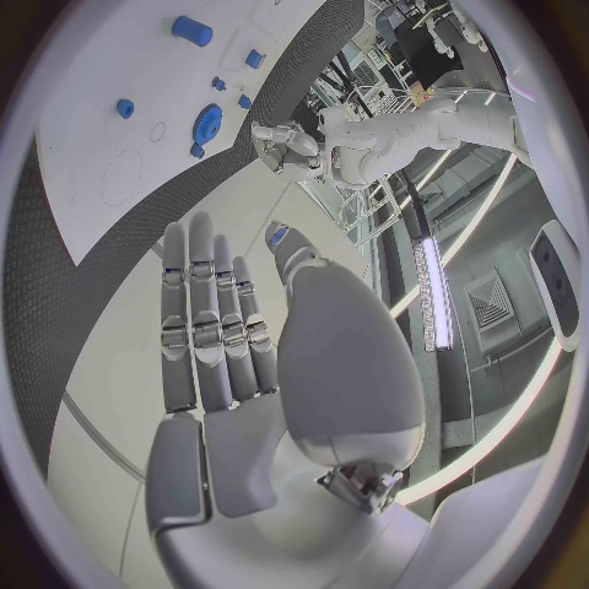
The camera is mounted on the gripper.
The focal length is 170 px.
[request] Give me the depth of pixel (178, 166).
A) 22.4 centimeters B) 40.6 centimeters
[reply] A)
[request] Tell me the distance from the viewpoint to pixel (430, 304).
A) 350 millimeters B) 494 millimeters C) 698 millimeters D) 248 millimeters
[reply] B)
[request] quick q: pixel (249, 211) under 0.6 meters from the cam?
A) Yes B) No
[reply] B)
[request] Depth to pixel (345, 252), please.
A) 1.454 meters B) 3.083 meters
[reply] A)
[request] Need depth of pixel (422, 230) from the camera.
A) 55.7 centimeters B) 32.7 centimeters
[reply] A)
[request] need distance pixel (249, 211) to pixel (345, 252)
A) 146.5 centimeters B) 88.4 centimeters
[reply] B)
